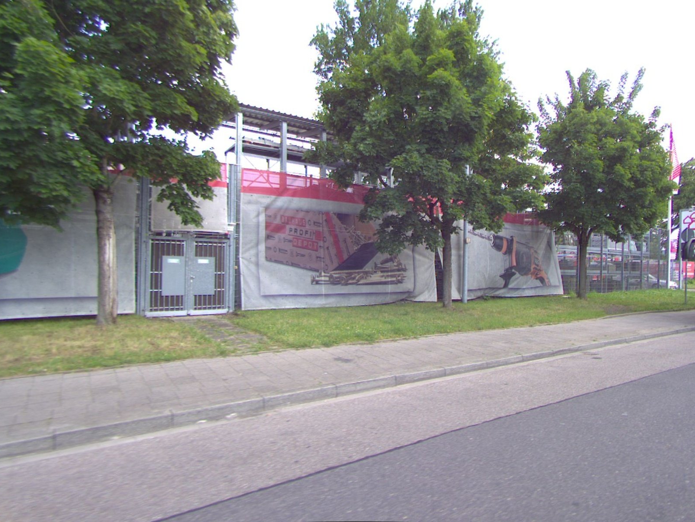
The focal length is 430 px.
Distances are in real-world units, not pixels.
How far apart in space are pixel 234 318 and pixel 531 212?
13489 mm

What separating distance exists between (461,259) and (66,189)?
44.0 ft

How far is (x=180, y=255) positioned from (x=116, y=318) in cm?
278

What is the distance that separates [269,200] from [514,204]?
7.19m

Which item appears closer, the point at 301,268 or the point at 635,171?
the point at 301,268

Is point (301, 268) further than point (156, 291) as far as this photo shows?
Yes

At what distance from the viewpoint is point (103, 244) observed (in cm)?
887

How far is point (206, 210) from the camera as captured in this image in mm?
11785

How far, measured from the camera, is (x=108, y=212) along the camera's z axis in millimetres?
8869

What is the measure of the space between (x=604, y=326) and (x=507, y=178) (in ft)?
15.4

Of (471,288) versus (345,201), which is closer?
(345,201)

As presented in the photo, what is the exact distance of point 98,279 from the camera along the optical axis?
10.1 metres

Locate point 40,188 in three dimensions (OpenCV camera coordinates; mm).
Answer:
(-4611, -1050, 6567)

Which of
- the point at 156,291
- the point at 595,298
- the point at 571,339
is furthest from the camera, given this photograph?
the point at 595,298

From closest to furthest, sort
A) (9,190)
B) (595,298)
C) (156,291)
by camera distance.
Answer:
(9,190) < (156,291) < (595,298)

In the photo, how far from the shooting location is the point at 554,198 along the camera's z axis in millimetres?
16759

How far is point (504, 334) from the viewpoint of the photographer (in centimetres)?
944

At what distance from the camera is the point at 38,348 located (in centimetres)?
692

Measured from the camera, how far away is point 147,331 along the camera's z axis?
837cm

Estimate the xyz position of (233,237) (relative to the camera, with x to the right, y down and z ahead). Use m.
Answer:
(-3.29, -0.65, 12.48)

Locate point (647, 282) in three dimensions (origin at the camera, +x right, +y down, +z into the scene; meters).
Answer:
(18.67, 1.25, 26.08)

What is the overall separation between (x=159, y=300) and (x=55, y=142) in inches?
212

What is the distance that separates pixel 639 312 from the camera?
45.0ft
